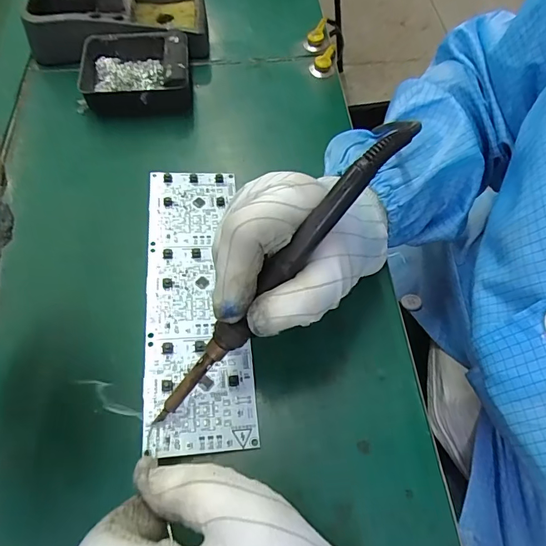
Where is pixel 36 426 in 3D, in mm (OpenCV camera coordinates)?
(-149, 97, 268)

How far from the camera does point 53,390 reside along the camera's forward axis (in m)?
0.292

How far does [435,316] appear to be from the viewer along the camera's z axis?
405mm

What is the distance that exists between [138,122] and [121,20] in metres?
0.107

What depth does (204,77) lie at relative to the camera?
1.343 ft

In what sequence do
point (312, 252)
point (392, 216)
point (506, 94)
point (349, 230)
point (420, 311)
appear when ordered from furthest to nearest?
point (420, 311)
point (506, 94)
point (392, 216)
point (349, 230)
point (312, 252)

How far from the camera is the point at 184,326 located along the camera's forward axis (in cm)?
28.0

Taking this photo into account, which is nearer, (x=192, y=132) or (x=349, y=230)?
(x=349, y=230)

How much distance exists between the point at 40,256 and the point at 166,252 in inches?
4.52

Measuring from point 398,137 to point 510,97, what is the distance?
0.504 ft

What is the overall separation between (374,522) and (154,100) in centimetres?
35.7

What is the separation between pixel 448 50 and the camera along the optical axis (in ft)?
1.170

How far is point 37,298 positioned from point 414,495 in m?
0.294

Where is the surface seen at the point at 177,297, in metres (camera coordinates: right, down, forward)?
(-0.065, 0.017, 0.289)

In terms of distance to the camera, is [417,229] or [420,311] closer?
[417,229]

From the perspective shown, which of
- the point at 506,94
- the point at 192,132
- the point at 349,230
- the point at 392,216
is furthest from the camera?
the point at 192,132

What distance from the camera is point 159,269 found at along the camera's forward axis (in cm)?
29.7

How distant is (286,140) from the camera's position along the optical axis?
14.97 inches

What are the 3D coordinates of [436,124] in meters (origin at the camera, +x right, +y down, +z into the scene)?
(0.116, -0.106, 0.300)

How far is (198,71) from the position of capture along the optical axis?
1.360 ft

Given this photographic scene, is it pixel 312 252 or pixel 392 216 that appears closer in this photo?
pixel 312 252

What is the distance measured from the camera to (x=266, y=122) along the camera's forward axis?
0.392 m

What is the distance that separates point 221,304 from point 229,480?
0.078 meters
